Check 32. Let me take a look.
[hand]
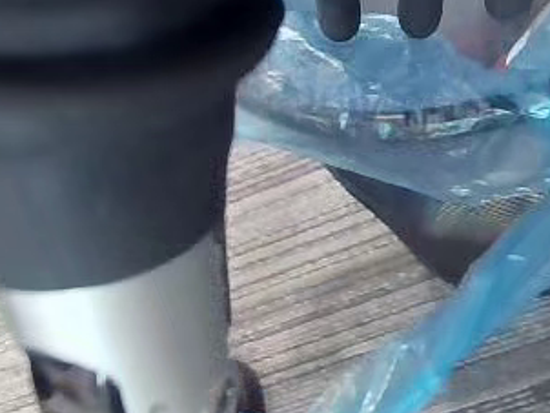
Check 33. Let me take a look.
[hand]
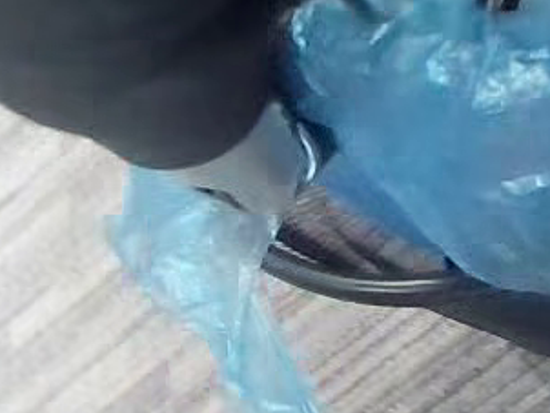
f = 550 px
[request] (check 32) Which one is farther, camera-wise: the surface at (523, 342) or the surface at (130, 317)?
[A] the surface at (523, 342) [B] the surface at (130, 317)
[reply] A
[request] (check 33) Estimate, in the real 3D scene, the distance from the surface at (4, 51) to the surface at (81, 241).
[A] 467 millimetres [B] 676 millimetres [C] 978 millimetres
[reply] B
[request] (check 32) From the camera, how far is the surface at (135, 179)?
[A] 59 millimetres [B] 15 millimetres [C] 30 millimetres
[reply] A
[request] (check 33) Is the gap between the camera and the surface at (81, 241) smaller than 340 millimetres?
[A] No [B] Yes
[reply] A
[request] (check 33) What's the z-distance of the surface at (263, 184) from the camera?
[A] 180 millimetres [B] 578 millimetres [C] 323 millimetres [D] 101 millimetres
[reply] D
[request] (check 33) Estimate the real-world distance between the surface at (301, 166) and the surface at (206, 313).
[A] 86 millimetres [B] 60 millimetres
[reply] B
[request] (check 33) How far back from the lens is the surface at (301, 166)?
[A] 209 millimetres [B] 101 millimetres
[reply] B
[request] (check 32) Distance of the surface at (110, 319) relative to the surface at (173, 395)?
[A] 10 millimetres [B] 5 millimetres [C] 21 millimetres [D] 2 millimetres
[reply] C
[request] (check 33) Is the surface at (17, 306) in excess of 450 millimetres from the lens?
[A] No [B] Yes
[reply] B
